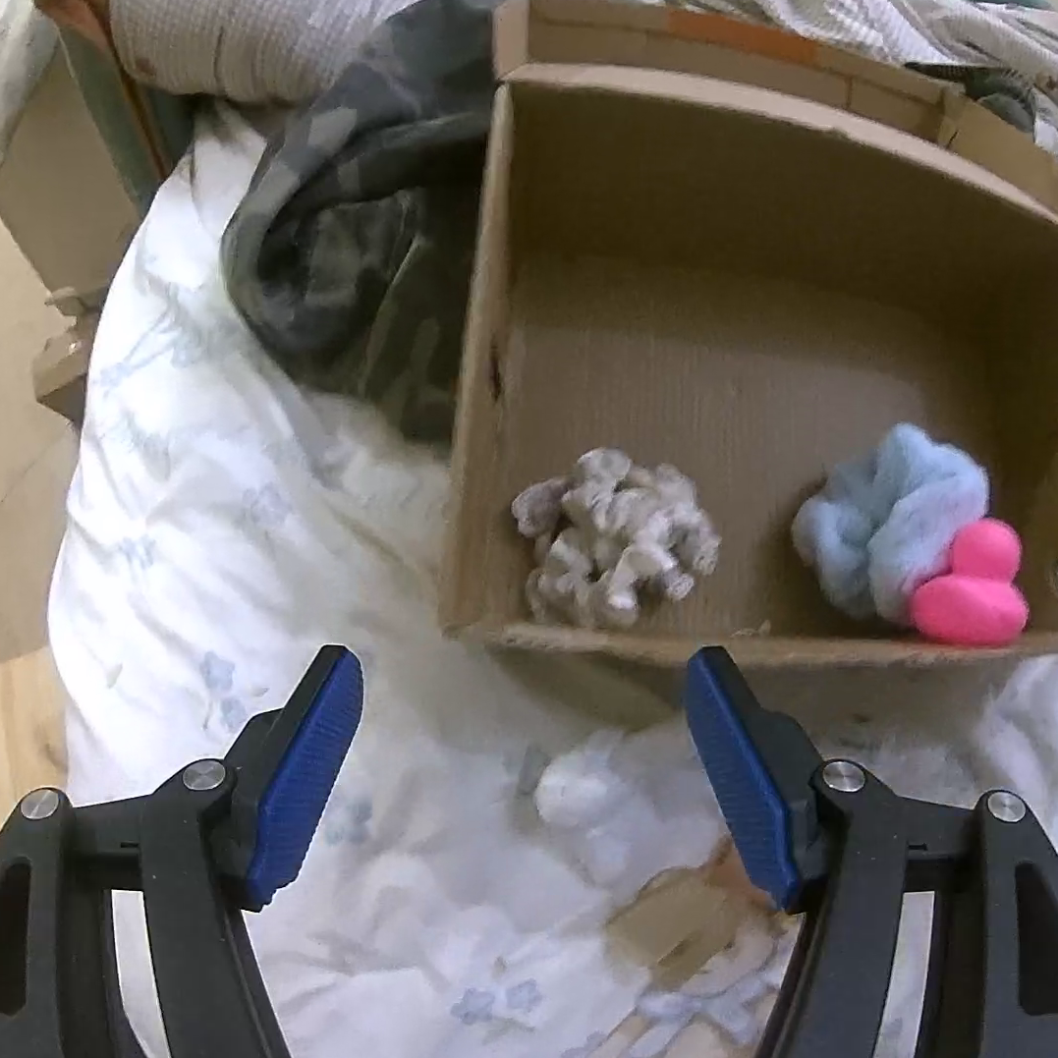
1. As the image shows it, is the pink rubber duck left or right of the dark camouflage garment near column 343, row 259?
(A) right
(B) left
(A)
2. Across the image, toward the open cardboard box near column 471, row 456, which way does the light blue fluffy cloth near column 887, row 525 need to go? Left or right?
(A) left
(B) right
(A)
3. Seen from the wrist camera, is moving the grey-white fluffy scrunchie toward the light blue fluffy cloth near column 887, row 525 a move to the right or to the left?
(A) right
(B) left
(A)
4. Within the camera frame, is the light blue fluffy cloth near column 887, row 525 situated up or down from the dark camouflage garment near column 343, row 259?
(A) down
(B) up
(A)
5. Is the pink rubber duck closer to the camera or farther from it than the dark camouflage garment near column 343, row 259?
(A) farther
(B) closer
(B)
